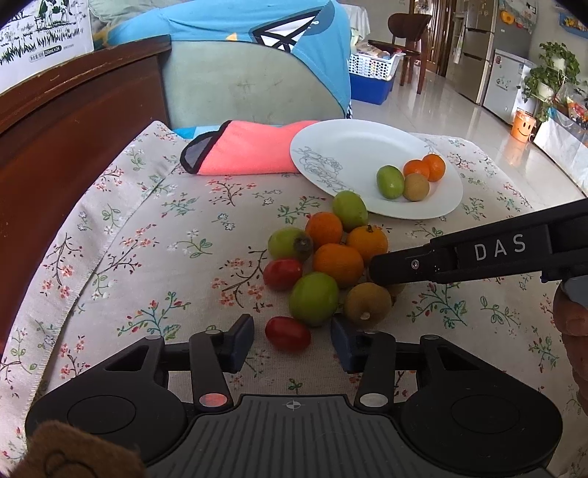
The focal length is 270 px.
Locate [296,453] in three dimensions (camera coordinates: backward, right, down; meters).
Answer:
(-0.044, 0.000, 0.040)

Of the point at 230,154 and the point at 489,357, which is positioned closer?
the point at 489,357

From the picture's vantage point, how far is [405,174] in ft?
0.887

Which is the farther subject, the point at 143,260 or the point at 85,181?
the point at 85,181

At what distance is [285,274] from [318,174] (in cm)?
13.0

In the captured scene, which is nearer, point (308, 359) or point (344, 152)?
point (308, 359)

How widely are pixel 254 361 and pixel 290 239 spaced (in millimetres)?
82

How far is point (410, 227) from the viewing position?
0.764ft

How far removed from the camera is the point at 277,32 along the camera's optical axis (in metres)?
0.317

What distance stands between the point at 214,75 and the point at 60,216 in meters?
0.327

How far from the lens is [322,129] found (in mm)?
328

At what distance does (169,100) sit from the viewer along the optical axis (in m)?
0.397

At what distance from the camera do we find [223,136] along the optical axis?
28.9 cm

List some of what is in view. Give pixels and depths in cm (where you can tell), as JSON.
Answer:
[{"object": "pink cloth", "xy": [250, 147], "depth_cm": 29.2}, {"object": "dark wooden cabinet", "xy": [74, 121]}, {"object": "white plate", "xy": [349, 143], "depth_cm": 32.6}, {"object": "red tomato", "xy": [287, 334], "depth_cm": 15.1}]

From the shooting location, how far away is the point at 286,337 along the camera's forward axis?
15.0 centimetres

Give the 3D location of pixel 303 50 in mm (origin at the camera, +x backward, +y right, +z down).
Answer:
(-337, 14, -312)

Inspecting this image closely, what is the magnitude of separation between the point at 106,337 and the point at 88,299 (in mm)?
47

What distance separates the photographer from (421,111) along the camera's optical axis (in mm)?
1593
